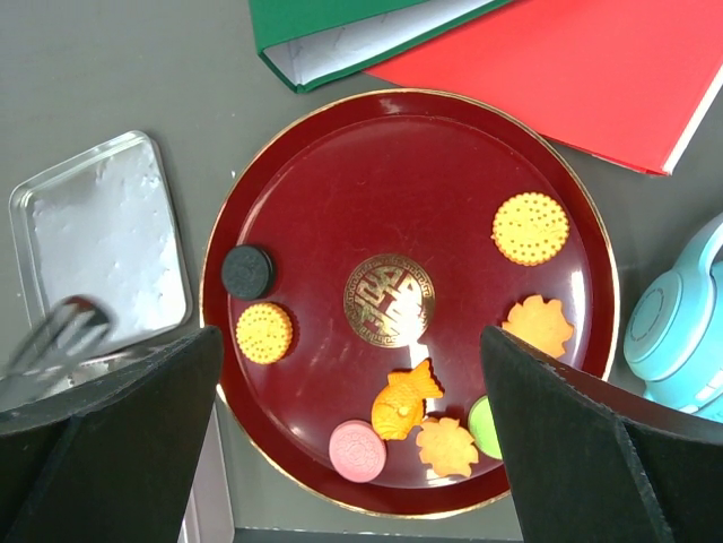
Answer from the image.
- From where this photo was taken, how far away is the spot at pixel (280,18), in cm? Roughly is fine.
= 29
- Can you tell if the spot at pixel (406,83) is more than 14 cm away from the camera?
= yes
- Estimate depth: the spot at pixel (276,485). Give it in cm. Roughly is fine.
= 36
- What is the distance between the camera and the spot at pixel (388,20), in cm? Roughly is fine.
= 32
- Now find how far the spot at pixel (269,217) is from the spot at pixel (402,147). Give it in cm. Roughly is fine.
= 12
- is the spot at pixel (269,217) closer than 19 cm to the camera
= no
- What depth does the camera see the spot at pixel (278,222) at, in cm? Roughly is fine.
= 36
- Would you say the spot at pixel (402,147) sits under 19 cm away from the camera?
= no
